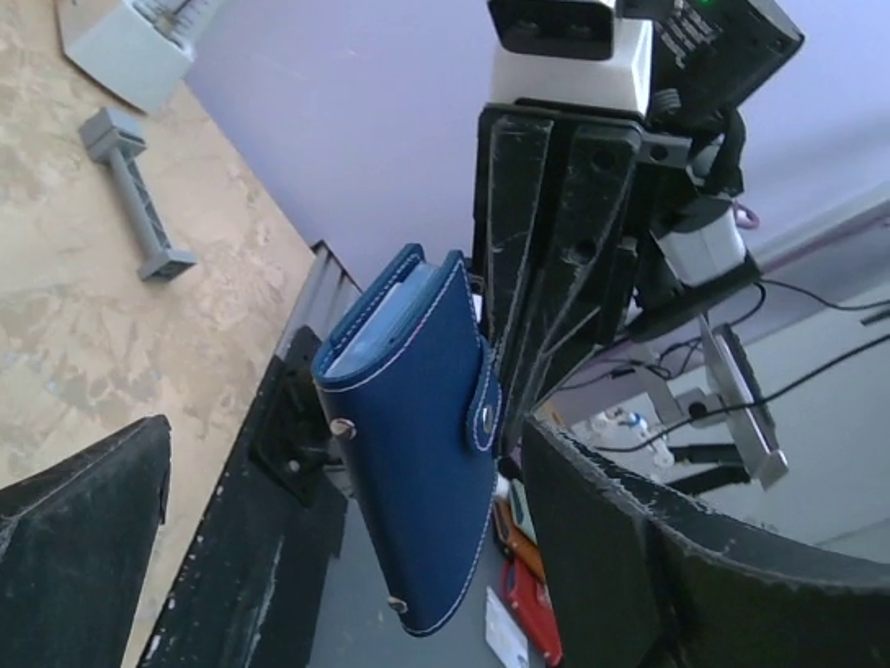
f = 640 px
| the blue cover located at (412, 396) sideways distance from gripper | 1.8 cm to the right |
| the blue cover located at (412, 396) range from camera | 17.4 cm |
